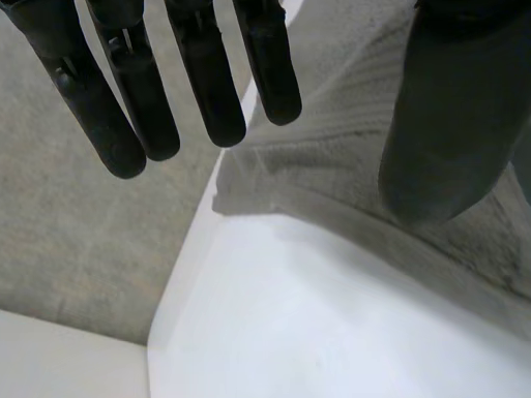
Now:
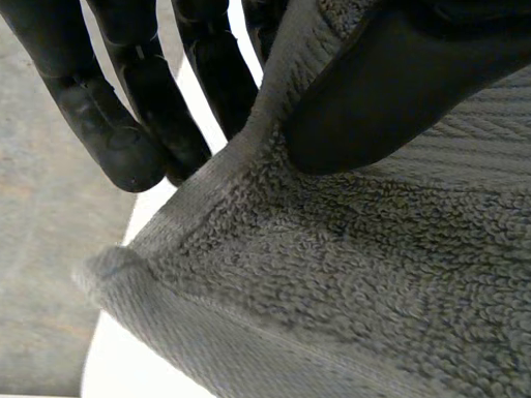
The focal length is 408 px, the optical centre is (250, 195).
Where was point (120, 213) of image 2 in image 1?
[194, 188]
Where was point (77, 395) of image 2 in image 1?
[144, 344]
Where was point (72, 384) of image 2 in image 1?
[141, 334]
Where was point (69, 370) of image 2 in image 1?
[139, 322]
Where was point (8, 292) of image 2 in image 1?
[96, 246]
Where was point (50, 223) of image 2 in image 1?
[134, 191]
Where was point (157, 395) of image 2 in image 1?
[200, 348]
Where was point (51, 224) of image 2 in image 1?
[135, 192]
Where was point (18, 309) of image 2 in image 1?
[103, 262]
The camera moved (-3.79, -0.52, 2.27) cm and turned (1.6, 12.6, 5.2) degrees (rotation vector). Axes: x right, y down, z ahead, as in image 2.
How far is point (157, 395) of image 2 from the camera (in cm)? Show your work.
In image 1: (200, 348)
Lens distortion: small
Corrected for the turn = (200, 348) rotated by (-1.6, -12.6, -5.2) degrees = (120, 378)
Shift in x = 120 - 157 = -37 px
Pixels from centre = 120 - 250 = -130 px
Depth = (focal length × move right - pixels from centre × move ahead) / shift = (408 × (-3.79) - (-130) × 2.27) / (-37) = (-1546.32 - (-295.1)) / (-37) = -1251.22 / (-37) = 33.8 cm
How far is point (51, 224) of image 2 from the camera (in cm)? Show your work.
In image 1: (135, 192)
Lens distortion: small
Corrected for the turn = (135, 192) rotated by (-1.6, -12.6, -5.2) degrees = (31, 219)
Shift in x = 31 - 51 = -20 px
Pixels from centre = 31 - 250 = -219 px
Depth = (focal length × move right - pixels from centre × move ahead) / shift = (408 × (-3.79) - (-219) × 2.27) / (-20) = (-1546.32 - (-497.13)) / (-20) = -1049.19 / (-20) = 52.5 cm
